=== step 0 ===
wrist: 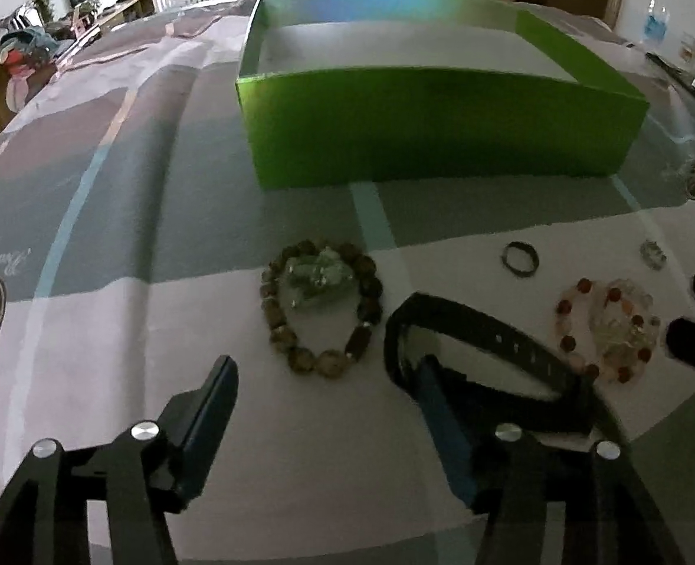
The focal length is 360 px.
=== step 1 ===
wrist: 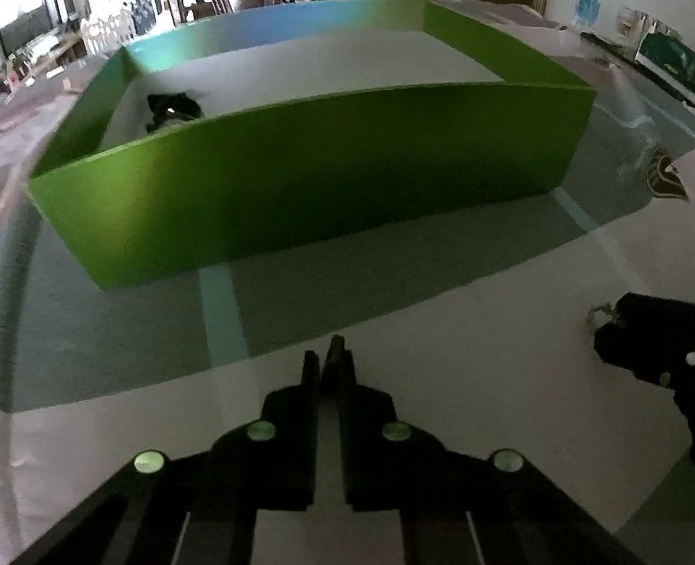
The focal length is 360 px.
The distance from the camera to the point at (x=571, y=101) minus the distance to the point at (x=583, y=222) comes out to -4 centimeters.
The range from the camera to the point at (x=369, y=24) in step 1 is 26 centimeters.
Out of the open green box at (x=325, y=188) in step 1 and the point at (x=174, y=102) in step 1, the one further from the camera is the point at (x=174, y=102) in step 1.
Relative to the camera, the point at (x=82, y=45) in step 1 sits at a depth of 289 centimeters.
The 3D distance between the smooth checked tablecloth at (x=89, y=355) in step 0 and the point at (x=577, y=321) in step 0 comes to 25 centimeters.
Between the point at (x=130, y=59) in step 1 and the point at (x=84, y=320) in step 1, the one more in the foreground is the point at (x=84, y=320) in step 1.
